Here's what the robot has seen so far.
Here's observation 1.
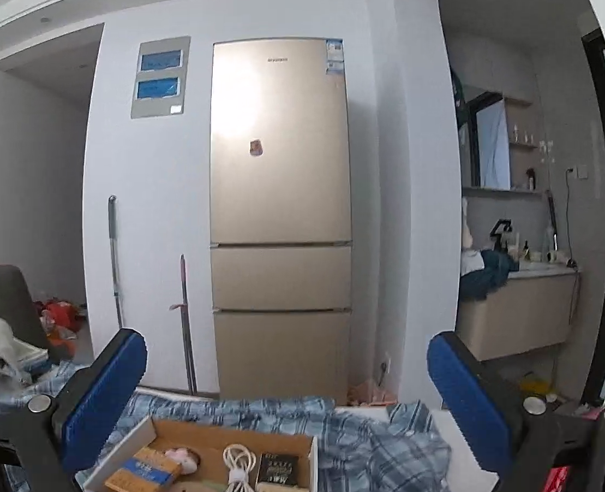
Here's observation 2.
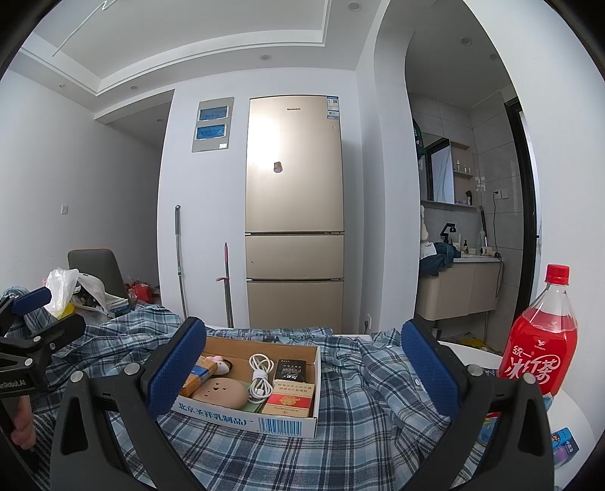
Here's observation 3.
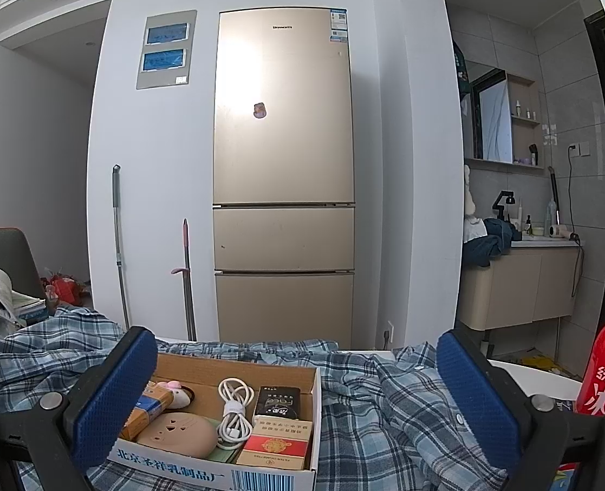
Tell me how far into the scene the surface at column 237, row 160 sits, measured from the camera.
I'd estimate 3.8 feet.

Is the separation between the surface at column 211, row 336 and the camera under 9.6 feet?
Yes.

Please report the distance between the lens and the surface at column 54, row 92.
Roughly 8.0 feet from the viewpoint.

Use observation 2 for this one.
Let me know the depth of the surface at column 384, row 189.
The depth is 4.2 feet.

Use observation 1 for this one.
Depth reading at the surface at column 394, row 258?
Close to 5.0 feet.

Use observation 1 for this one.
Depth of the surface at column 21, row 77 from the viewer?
About 6.6 feet.

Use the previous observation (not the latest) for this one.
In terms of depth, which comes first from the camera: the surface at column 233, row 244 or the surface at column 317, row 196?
Looks like the surface at column 317, row 196.

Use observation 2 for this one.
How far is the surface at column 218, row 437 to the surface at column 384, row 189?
Straight line: 4.5 feet.

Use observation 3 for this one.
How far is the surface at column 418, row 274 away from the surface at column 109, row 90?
That's roughly 6.4 feet.

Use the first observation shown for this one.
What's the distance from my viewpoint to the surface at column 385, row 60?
It's 4.8 feet away.

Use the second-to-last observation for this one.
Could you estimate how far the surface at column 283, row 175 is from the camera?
It's roughly 3.9 feet from the lens.

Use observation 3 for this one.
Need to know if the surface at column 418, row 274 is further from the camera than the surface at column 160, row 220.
No.

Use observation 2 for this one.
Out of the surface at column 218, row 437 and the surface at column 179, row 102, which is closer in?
It looks like the surface at column 218, row 437 is nearer.

